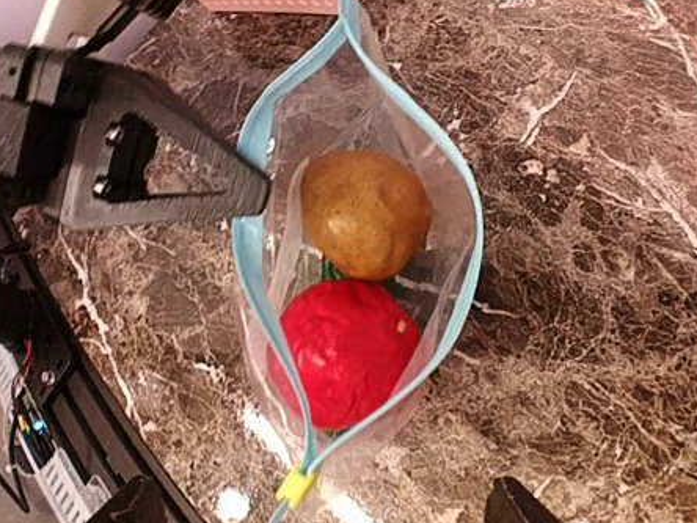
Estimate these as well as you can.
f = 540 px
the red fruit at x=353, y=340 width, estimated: 2 inches
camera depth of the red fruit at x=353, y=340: 9 inches
